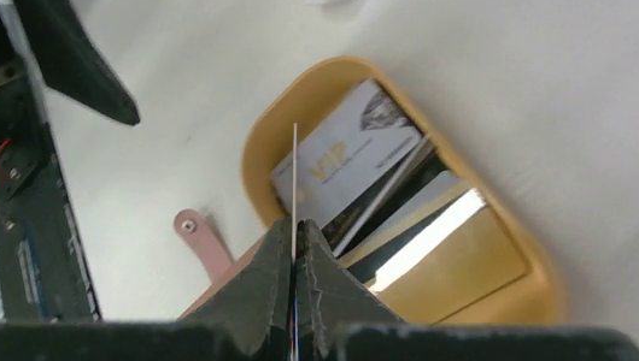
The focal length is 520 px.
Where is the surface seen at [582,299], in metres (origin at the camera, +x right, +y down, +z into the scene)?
(0.115, 0.052, 0.232)

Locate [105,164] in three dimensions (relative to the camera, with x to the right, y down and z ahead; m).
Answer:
(-0.191, -0.015, 0.458)

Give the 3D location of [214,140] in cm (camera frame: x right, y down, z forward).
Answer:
(-7.9, -3.0, 38.8)

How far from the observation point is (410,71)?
0.311 meters

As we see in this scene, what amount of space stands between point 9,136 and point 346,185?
0.436 meters

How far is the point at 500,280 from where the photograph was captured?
24.5 cm

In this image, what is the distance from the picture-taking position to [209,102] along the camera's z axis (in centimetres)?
40.3

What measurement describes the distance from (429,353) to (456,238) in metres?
0.236

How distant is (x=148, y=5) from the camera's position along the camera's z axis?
19.19 inches

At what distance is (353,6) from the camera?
0.347 meters

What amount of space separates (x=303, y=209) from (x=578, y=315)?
14.6 cm

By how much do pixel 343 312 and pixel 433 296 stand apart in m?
0.189

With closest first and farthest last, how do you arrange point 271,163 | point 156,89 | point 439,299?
point 439,299
point 271,163
point 156,89

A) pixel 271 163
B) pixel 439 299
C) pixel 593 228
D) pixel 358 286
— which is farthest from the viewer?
pixel 271 163

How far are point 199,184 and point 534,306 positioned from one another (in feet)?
0.798

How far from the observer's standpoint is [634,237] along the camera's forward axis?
0.747ft

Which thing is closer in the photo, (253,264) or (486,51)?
(253,264)

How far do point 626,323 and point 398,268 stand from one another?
0.333 ft

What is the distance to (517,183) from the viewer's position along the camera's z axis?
10.22 inches

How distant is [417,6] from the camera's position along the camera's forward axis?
32.0 cm

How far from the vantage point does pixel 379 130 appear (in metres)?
0.286

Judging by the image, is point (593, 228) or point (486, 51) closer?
point (593, 228)

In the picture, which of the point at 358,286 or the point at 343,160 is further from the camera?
the point at 343,160
